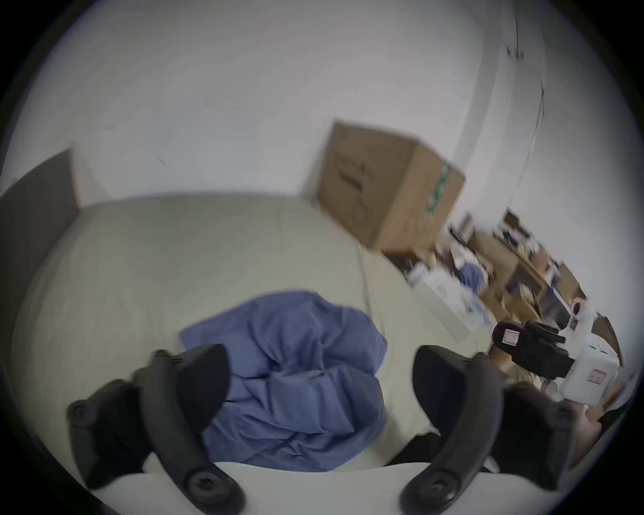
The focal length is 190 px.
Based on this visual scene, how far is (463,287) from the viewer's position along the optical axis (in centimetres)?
67.2

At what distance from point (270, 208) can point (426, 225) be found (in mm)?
794

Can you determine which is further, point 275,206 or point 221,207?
point 275,206

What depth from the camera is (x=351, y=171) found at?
34.53 inches

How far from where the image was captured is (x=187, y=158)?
2.317 ft

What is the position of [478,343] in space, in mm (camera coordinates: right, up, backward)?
(595, -327, -518)

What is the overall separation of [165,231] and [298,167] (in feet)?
2.614

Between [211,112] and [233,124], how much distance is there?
0.448 ft

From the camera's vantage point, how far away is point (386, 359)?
1.327 feet

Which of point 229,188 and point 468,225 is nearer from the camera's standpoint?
point 229,188

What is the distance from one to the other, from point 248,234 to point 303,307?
37.5cm

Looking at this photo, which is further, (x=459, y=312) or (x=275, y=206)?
(x=275, y=206)

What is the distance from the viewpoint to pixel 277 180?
1.032m

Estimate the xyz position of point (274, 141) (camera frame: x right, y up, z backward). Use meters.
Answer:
(-0.254, 0.623, -0.875)

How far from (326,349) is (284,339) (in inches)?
3.56

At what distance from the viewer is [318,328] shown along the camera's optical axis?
39.8cm

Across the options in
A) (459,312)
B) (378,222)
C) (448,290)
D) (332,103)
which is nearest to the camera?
(459,312)

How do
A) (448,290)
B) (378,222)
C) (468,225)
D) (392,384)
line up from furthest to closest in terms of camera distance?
(468,225), (378,222), (448,290), (392,384)

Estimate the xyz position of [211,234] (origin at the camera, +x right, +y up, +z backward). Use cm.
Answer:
(-38.6, 8.2, -59.3)

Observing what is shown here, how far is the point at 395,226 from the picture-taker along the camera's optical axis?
77.2 cm

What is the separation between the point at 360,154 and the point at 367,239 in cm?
41.5

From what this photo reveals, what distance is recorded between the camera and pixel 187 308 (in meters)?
0.353

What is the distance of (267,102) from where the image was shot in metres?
0.715
